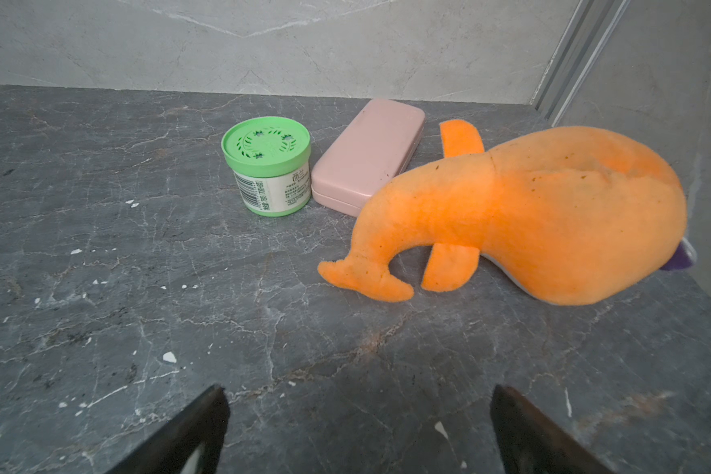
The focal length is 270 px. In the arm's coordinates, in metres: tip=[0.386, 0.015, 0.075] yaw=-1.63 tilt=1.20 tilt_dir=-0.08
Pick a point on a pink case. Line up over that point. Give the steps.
Pink case: at (369, 154)
Going straight down, the gripper lands at: (358, 434)
Offset right in the image ≈ 0.002 m
Offset up in the image ≈ 0.195 m
Image right, in the arm's axes = (cos(yaw), sin(yaw)) = (cos(-1.63), sin(-1.63)) = (-0.059, -0.998)
Image up, in the arm's axes = (-sin(yaw), cos(yaw)) = (0.998, -0.059)
Move = offset right × image right + offset up × image up = 0.002 × (-0.059, -0.998) + 0.195 × (0.998, -0.059) = (0.194, -0.014) m
Goal = tip + move = (0.386, 0.015) + (0.194, -0.014) = (0.580, 0.001) m
Distance to move = √(0.194² + (-0.014)²) = 0.195 m
Lined up to begin with (within 0.02 m)? 0.195 ≥ 0.02, so no
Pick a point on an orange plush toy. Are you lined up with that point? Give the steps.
Orange plush toy: at (566, 204)
Going straight down, the gripper lands at: (358, 434)
Offset right in the image ≈ 0.114 m
Offset up in the image ≈ 0.095 m
Image right, in the arm's axes = (cos(yaw), sin(yaw)) = (cos(-1.63), sin(-1.63)) = (-0.059, -0.998)
Image up, in the arm's axes = (-sin(yaw), cos(yaw)) = (0.998, -0.059)
Move = offset right × image right + offset up × image up = 0.114 × (-0.059, -0.998) + 0.095 × (0.998, -0.059) = (0.088, -0.119) m
Goal = tip + move = (0.386, 0.015) + (0.088, -0.119) = (0.474, -0.104) m
Distance to move = √(0.088² + (-0.119)²) = 0.148 m
Lined up (within 0.02 m)? 0.148 ≥ 0.02, so no
